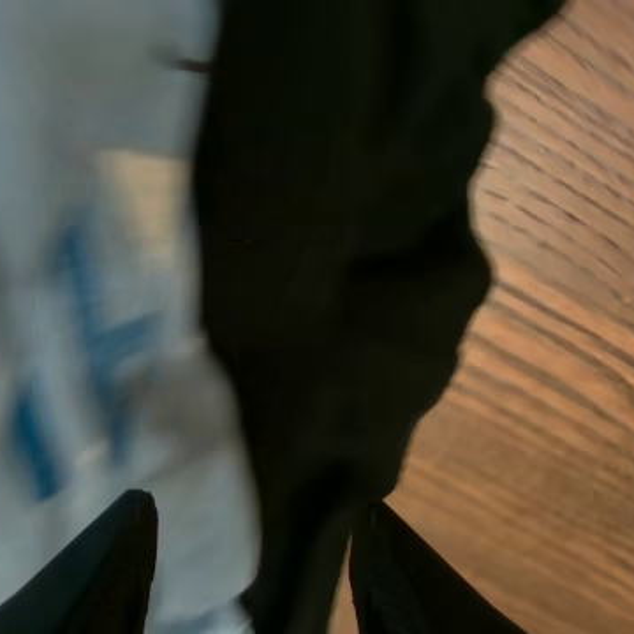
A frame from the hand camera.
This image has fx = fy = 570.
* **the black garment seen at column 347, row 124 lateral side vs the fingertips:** right
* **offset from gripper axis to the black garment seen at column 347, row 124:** right 18 mm, up 57 mm
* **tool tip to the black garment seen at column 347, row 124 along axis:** 44 mm
